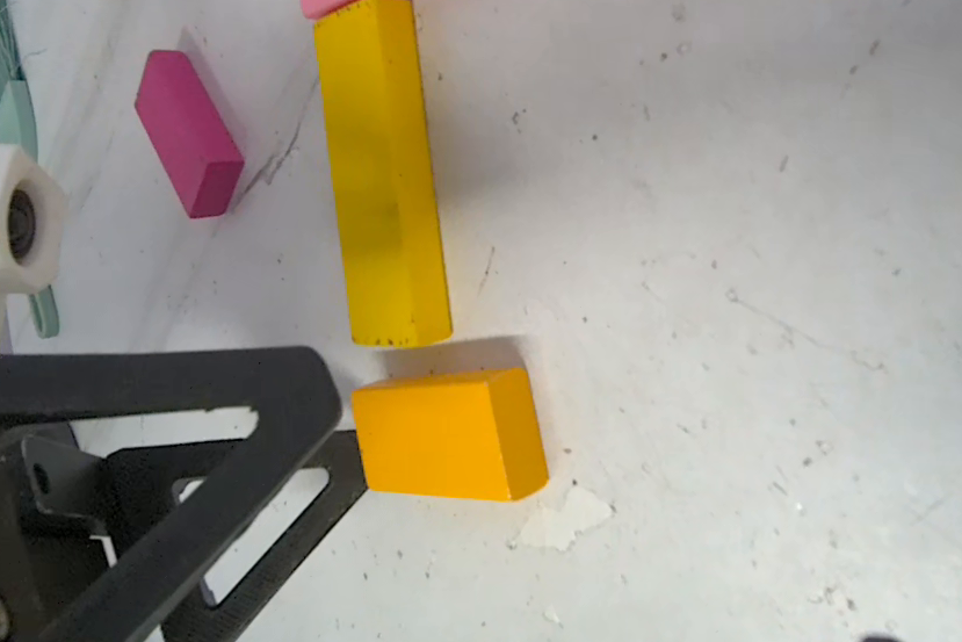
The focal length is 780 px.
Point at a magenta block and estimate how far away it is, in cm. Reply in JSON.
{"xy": [201, 157], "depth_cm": 28.9}
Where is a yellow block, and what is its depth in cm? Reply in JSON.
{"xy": [363, 41], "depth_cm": 21.4}
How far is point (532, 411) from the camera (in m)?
0.20
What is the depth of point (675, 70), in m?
0.17
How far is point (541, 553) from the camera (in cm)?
20.9
